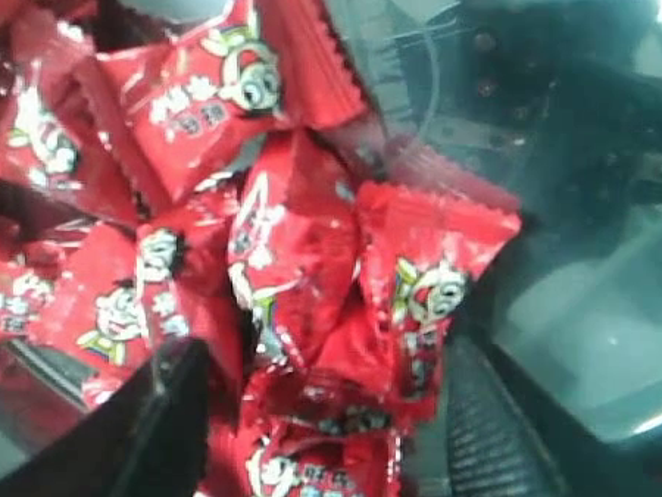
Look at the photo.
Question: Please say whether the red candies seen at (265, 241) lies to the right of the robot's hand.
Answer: no

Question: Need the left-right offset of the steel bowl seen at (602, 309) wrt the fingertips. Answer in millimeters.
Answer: 48 mm to the right

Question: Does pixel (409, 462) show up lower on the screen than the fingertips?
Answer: yes

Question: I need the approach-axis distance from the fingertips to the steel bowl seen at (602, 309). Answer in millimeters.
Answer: 13 mm

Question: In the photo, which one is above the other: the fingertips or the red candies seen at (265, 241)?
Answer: the red candies seen at (265, 241)

